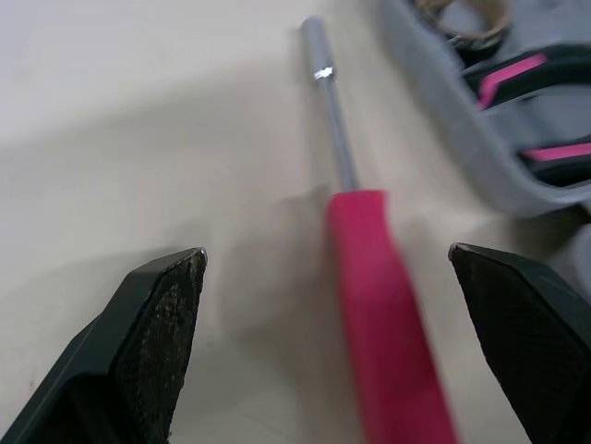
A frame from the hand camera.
- Would the spot at pixel (x=251, y=228) be more than 23 centimetres from the camera in this shot?
- no
- Estimate the camera's range to the spot at pixel (x=421, y=407). Report lengths in cm. No need to be exact. Say it as you would aloud.
- eight centimetres
- Need depth of the spot at pixel (x=327, y=330) from the camera. Report lengths in cm. No need to be exact. Say it as you would aloud.
- ten centimetres
